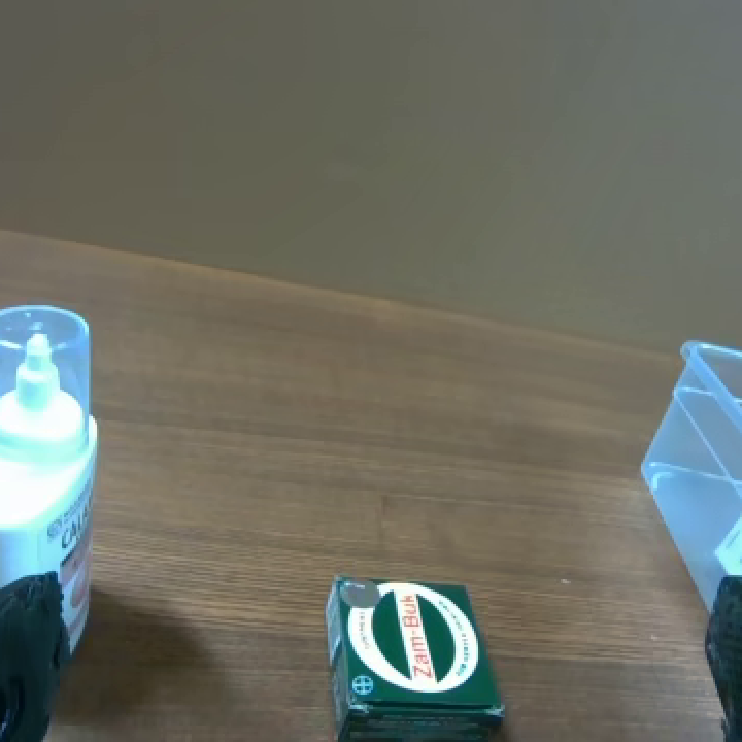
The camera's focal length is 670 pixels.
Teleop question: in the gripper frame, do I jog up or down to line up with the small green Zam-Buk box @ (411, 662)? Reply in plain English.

To aim directly at the small green Zam-Buk box @ (411, 662), the end effector must shift, in its own frame, down.

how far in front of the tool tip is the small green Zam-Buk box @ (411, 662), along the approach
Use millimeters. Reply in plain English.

The approach-axis offset between the TCP and the small green Zam-Buk box @ (411, 662) is 112 mm.

